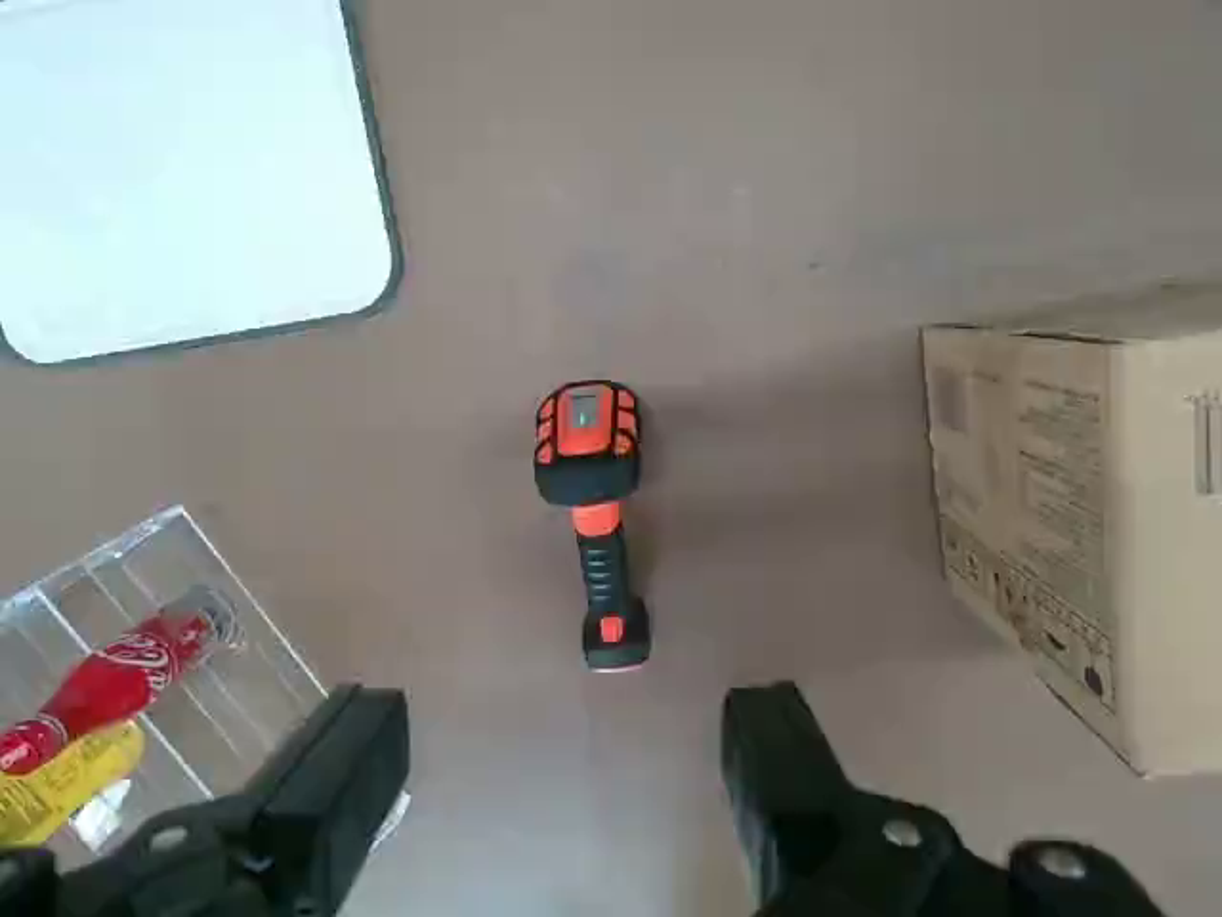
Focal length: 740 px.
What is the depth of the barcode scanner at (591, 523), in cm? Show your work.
True size ≈ 20.1 cm
Edge pixels: (585, 383), (598, 669)
Apparent size = sqrt((598 - 585)^2 + (669 - 383)^2) = 286 px
Depth = focal length * true size / apparent size = 740 * 20.1 / 286 = 52.0 cm
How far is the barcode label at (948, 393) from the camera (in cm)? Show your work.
True size ≈ 4.0 cm
Edge pixels: (948, 369), (948, 428)
Apparent size = 428 - 369 = 59 px
Depth = focal length * true size / apparent size = 740 * 4.0 / 59 = 50.2 cm
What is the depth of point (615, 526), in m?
0.49
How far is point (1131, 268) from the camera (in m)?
0.51
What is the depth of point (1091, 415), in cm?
32.2
